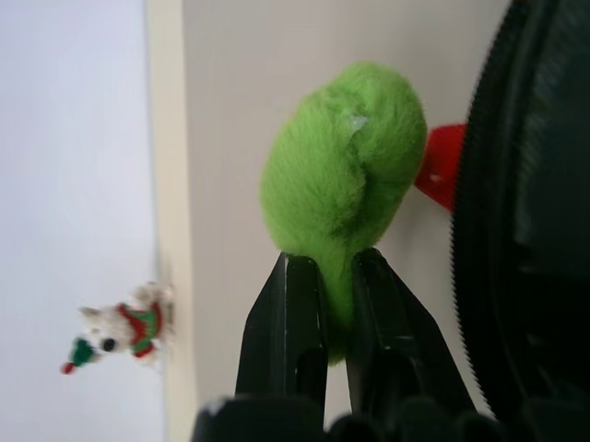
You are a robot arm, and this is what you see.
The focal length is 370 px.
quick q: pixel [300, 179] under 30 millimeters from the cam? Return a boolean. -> false
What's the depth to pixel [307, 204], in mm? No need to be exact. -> 76
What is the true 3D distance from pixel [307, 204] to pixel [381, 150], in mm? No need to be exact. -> 18
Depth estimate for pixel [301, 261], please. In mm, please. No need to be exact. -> 78
